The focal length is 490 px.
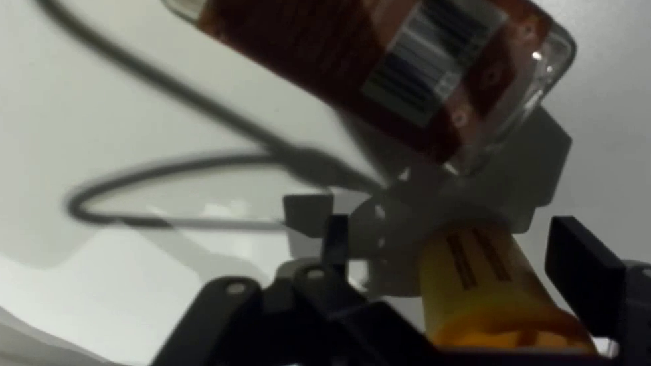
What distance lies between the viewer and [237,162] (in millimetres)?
168

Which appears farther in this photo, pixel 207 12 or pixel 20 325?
pixel 20 325

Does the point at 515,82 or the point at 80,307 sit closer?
the point at 515,82

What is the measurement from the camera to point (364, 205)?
176 mm

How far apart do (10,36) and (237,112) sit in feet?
0.22

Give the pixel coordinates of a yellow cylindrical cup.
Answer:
(481,283)

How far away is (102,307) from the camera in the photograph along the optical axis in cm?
20.5

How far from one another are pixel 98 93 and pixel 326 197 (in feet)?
0.26

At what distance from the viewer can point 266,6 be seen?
10.2 centimetres

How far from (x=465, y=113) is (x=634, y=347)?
0.06 metres

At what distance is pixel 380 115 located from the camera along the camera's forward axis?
11.4 centimetres

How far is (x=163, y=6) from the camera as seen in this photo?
0.14 m

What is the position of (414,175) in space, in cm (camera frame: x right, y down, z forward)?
(3.1, -0.3, 16.9)

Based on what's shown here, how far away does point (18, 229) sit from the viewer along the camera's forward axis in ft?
0.61

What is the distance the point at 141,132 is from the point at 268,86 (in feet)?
0.15

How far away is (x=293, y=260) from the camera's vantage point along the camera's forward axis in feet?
0.62

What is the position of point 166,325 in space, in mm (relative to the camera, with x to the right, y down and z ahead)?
(-66, 60, 211)

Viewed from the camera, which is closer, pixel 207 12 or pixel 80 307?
pixel 207 12
